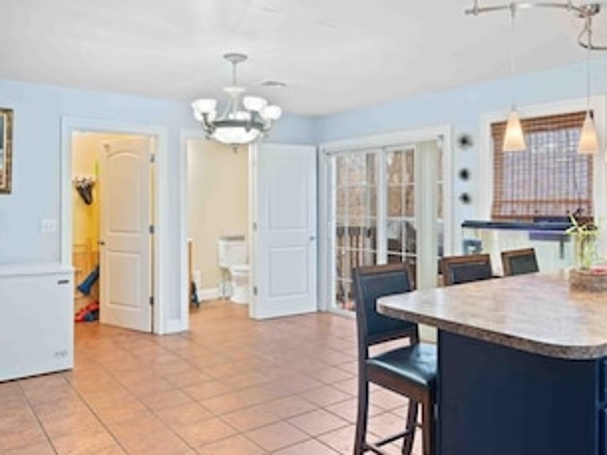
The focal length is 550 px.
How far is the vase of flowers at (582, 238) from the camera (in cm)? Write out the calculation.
Opposite edges: (583, 216), (580, 269)
Physical size ≈ 28.0 cm
Size in pixels = √((583 - 580)² + (269 - 216)²) = 53 px
Depth = focal length · physical size / size in pixels = 550 · 28.0 / 53 = 290.6 cm
